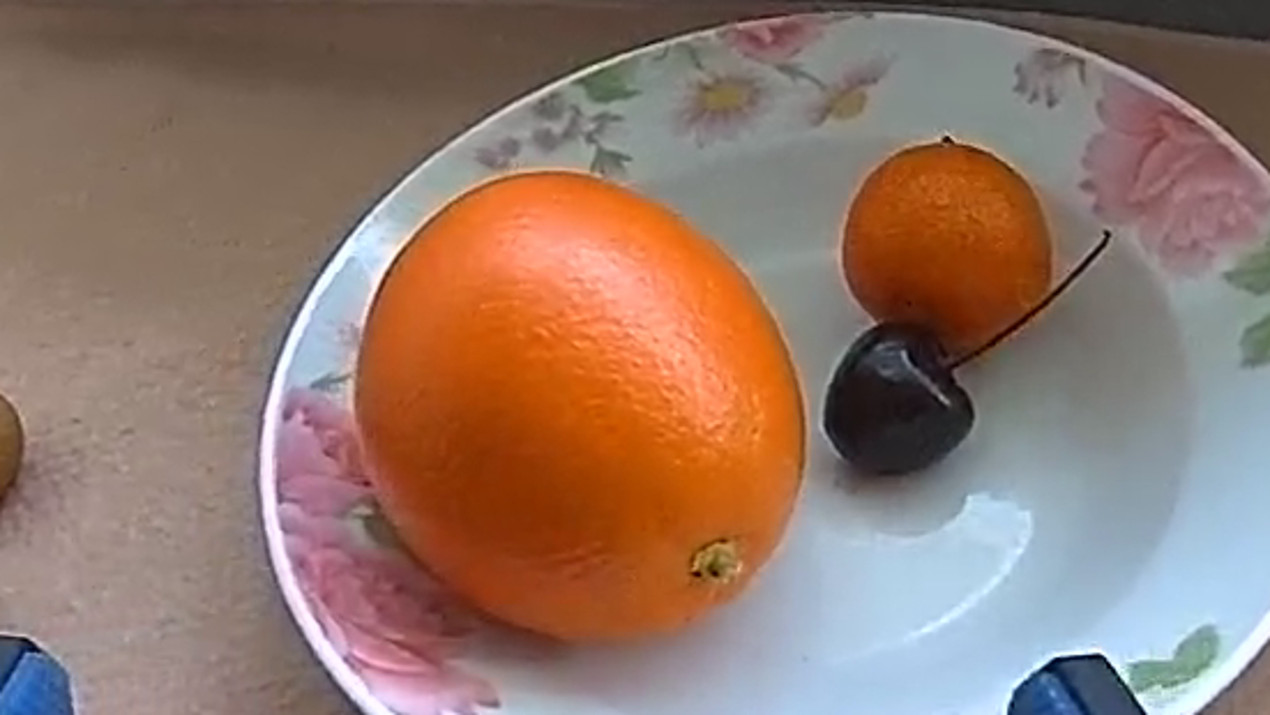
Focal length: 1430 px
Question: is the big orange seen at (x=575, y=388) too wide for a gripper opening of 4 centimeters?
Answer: Yes

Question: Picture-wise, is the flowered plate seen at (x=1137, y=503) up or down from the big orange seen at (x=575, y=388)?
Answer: Down

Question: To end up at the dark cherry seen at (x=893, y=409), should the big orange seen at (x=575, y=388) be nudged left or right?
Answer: Right

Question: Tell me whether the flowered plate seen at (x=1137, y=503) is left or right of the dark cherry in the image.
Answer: Right

